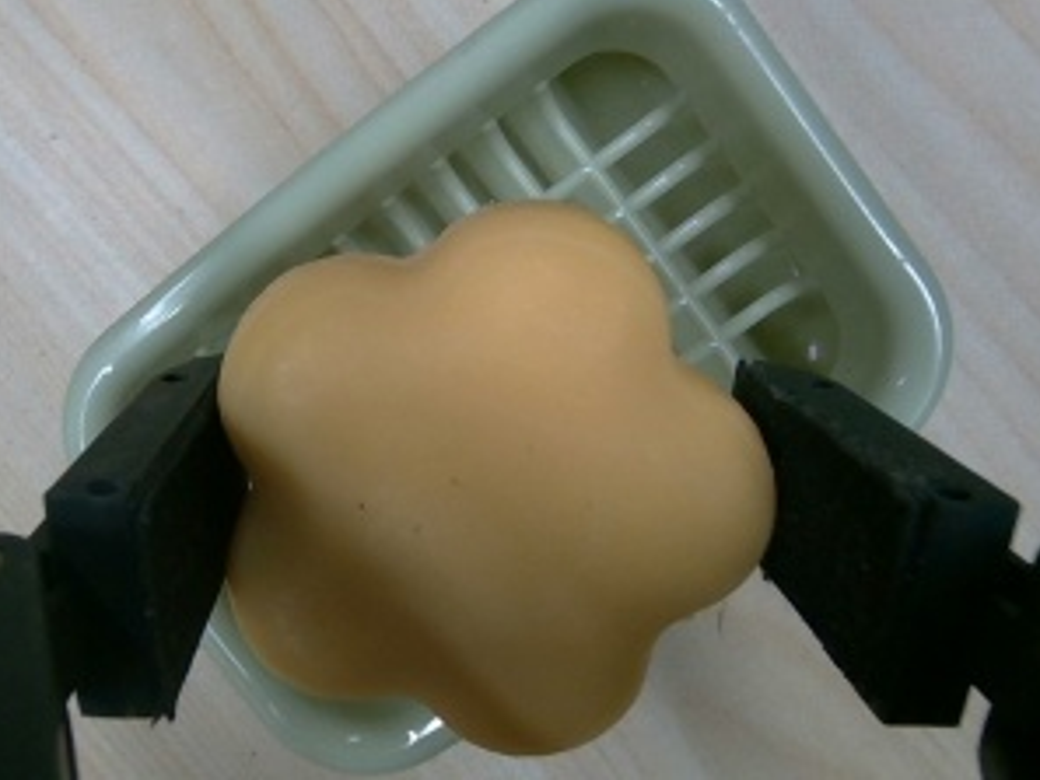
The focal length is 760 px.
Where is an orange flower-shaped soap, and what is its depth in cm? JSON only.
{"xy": [509, 508], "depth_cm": 7.6}
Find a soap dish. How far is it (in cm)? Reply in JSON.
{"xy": [618, 103], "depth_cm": 12.2}
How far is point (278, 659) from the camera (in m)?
0.087
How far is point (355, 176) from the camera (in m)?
0.112
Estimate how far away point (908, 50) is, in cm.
13.4
